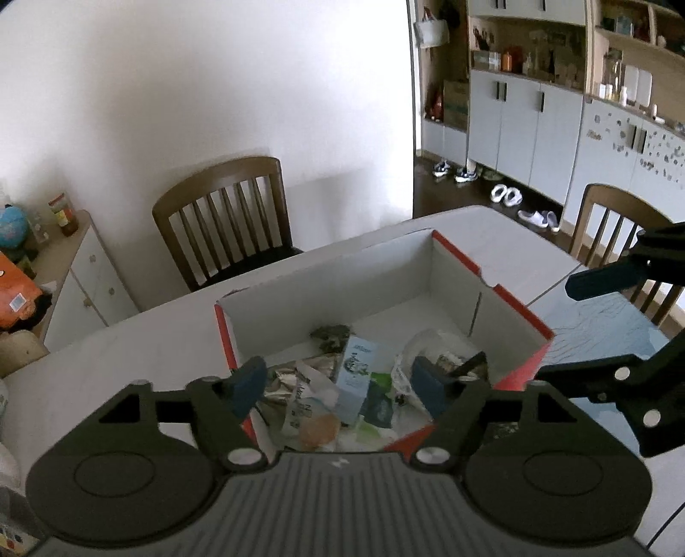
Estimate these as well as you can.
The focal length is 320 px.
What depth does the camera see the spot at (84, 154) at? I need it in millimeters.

715 mm

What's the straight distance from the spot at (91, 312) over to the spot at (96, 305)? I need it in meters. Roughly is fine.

0.05 m

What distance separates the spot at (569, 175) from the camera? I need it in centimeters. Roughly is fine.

159 cm

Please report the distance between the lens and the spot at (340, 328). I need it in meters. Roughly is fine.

0.39 m

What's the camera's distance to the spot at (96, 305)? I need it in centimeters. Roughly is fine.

72 cm

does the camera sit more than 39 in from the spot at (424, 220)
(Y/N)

N

